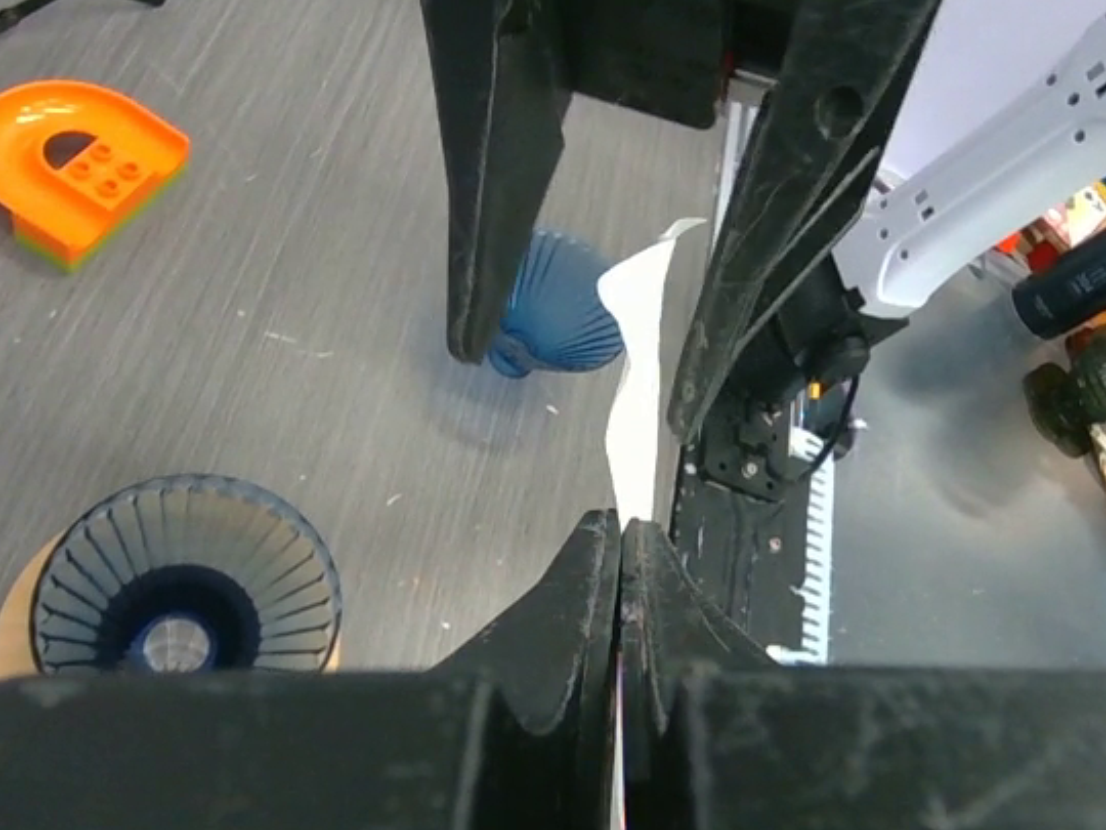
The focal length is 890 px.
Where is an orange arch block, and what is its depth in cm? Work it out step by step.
Pixel: (72, 195)
Endpoints: (10, 89), (129, 216)
Apparent size = √((129 - 10)² + (216 - 89)²) = 174 px
True size ≈ 8.7 cm
Depth = focal length × true size / apparent size = 890 × 8.7 / 174 = 44.5 cm
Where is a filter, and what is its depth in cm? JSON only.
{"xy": [187, 585], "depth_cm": 35.4}
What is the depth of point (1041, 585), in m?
0.743
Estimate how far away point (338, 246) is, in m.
0.552
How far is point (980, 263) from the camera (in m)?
0.900
